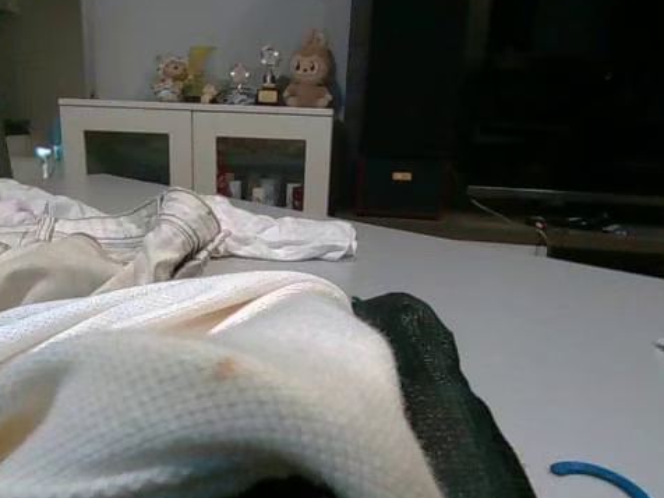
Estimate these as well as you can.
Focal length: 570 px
- dist the spot at pixel (629, 359) to the spot at pixel (112, 374) (cm): 50.1
- the spot at pixel (9, 495) depth estimate (cm): 5.7
- range offset the spot at pixel (629, 359) behind the spot at pixel (3, 274) (cm): 10.5
- the spot at pixel (112, 374) camera distance (cm): 6.0
- point-to-point distance the spot at pixel (428, 341)–the spot at pixel (3, 274) (cm): 37.6
- distance the spot at pixel (9, 495) to the spot at pixel (586, 449) (cm): 34.3
- deeper object, the spot at pixel (428, 341) vs the spot at pixel (586, 449): spot at pixel (586, 449)
